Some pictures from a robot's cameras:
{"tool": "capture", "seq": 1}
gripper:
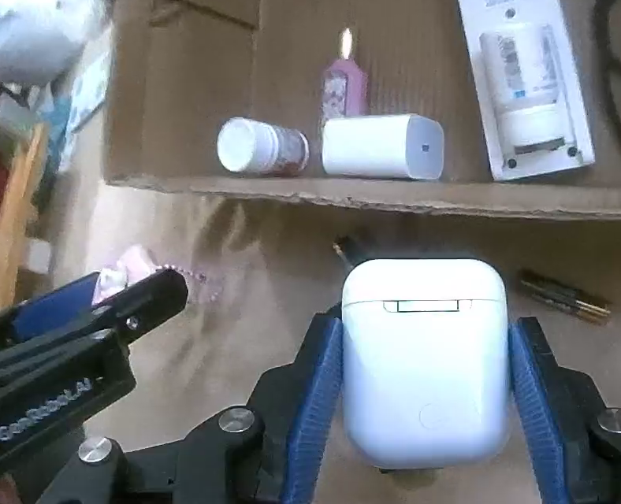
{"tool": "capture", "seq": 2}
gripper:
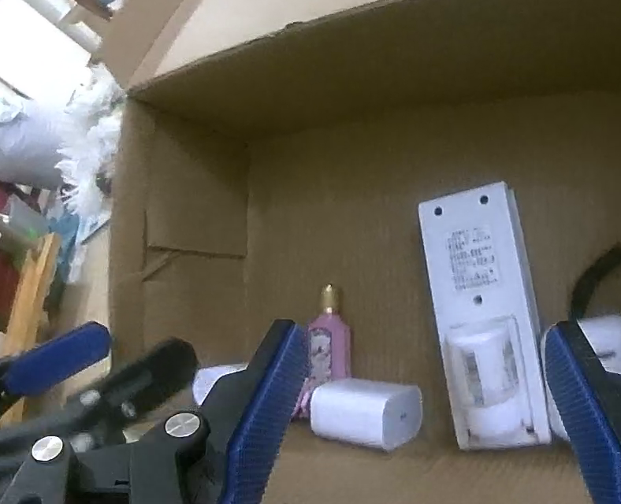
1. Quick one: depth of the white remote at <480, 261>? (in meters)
0.206 meters, roughly.
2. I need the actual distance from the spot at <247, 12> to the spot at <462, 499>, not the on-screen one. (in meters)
Roughly 0.224 meters.
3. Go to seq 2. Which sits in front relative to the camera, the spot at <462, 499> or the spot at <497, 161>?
The closer one is the spot at <462, 499>.
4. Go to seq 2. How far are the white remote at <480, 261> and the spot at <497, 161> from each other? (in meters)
Estimated: 0.054 meters.
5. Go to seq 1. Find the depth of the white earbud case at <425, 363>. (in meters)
Close to 0.110 meters.
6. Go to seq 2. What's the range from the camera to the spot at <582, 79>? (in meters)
Around 0.182 meters.
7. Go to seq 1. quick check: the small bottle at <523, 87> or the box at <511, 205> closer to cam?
That's the box.
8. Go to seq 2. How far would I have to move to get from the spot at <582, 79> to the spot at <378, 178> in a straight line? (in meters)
The distance is about 0.122 meters.
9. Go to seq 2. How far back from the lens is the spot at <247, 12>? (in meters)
Estimated at 0.202 meters.
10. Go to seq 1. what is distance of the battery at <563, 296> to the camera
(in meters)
Maybe 0.172 meters.
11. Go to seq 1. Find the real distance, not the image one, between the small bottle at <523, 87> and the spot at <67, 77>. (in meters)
My estimate is 2.050 meters.
